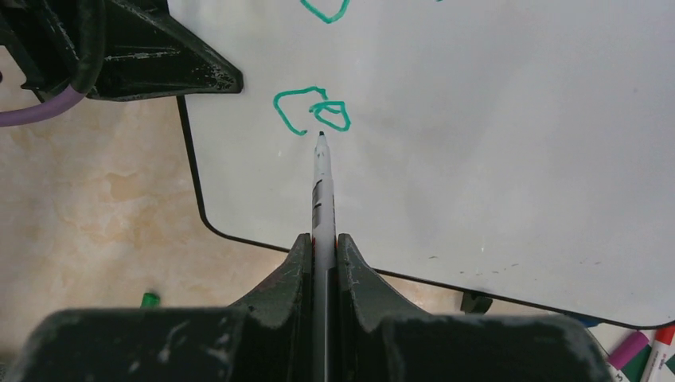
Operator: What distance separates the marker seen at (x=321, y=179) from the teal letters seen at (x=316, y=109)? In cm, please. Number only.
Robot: 6.4
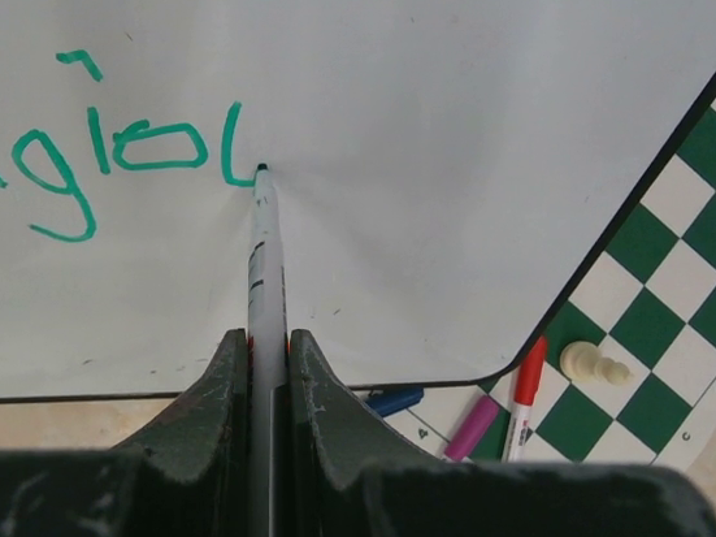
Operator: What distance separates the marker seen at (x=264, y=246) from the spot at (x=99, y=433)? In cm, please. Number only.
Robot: 21.1
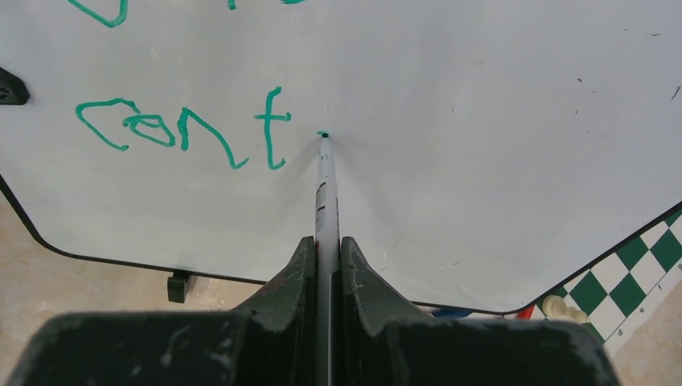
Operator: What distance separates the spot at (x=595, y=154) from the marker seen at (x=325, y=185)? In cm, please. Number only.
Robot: 15.2
